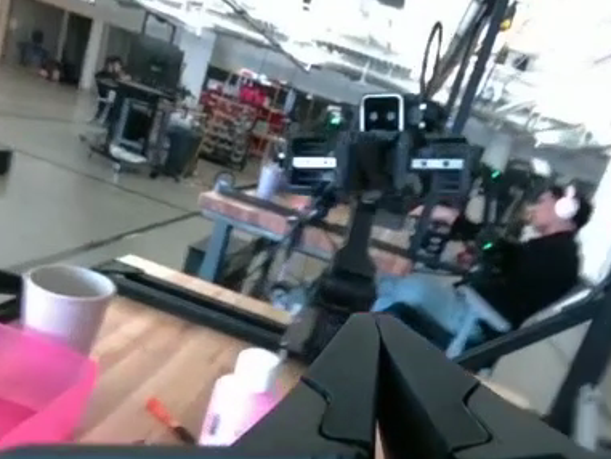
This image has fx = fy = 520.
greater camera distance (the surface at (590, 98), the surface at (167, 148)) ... The surface at (167, 148)
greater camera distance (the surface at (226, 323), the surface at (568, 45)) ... The surface at (568, 45)
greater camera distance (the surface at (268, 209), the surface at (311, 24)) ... The surface at (311, 24)
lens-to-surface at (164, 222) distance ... 4.66 m
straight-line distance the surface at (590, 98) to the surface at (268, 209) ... 4.15 m
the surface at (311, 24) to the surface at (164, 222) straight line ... 2.48 m
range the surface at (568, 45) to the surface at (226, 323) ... 4.97 m
